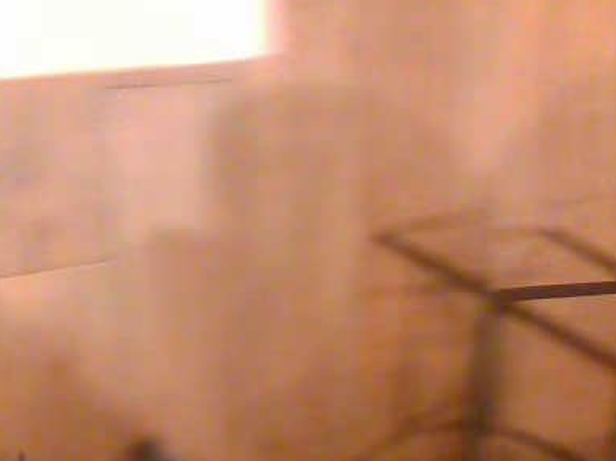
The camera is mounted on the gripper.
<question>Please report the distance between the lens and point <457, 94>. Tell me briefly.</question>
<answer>Looks like 40.5 centimetres.</answer>
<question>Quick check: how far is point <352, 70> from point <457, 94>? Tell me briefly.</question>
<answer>5.5 centimetres or so.</answer>
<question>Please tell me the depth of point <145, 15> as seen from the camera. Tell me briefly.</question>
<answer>About 32.2 centimetres.</answer>
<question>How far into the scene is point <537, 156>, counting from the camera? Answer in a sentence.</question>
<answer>The depth is 44.0 centimetres.</answer>
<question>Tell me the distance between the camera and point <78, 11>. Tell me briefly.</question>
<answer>31.0 centimetres.</answer>
